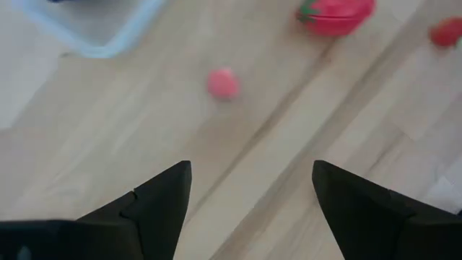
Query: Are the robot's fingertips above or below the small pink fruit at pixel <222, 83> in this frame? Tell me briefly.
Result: In the frame, the robot's fingertips are below the small pink fruit at pixel <222, 83>.
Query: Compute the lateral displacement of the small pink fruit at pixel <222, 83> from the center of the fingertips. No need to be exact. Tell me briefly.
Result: 0.02 m to the left, roughly.
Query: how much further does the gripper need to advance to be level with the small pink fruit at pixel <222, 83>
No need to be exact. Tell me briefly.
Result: Still 0.11 m.
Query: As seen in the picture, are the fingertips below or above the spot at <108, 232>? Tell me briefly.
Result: In the picture, the fingertips are above the spot at <108, 232>.
